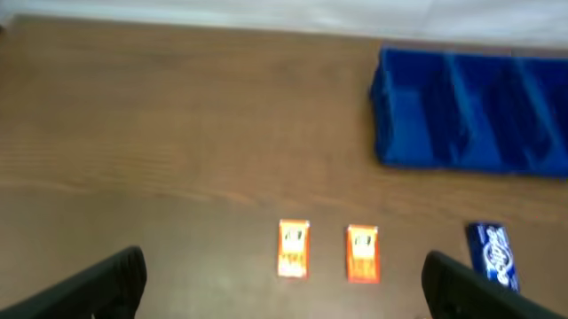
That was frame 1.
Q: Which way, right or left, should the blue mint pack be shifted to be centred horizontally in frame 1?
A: left
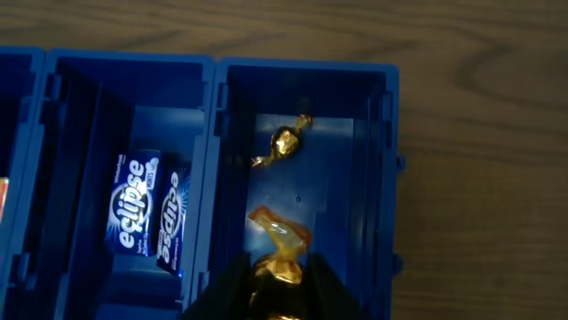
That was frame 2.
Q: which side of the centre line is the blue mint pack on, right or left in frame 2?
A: left
